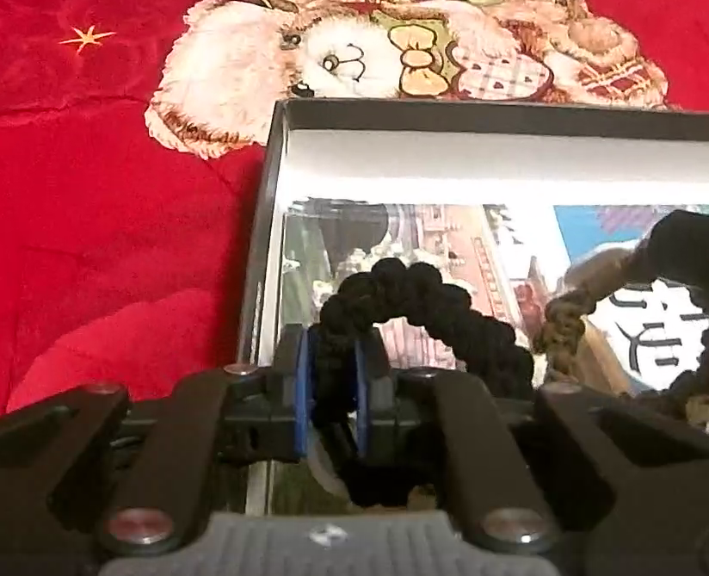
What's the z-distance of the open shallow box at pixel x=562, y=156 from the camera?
254 millimeters
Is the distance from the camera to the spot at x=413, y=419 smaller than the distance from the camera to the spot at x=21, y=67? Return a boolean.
true
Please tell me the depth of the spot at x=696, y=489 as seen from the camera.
66 millimeters
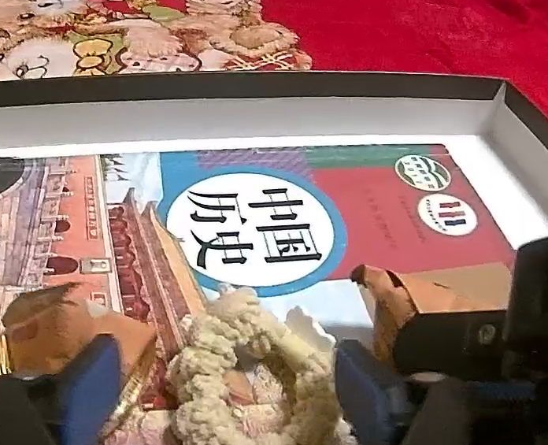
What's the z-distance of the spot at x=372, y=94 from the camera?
321 millimeters
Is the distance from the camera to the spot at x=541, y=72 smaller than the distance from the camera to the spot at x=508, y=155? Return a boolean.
false
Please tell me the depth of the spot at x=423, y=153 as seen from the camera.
315 millimeters
